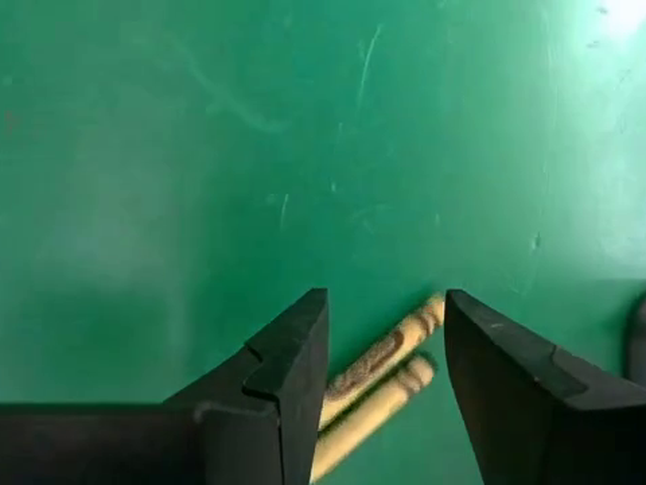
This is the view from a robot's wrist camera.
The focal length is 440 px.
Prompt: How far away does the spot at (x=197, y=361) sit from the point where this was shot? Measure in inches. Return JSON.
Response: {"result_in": 5.0}

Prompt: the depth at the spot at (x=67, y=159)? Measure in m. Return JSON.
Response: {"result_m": 0.120}

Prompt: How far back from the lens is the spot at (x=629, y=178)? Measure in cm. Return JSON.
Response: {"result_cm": 16.2}

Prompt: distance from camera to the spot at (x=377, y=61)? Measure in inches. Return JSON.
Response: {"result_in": 5.5}

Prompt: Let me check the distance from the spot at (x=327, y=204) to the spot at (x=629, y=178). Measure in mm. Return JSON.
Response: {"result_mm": 122}

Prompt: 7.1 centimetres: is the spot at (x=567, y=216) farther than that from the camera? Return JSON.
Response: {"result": true}

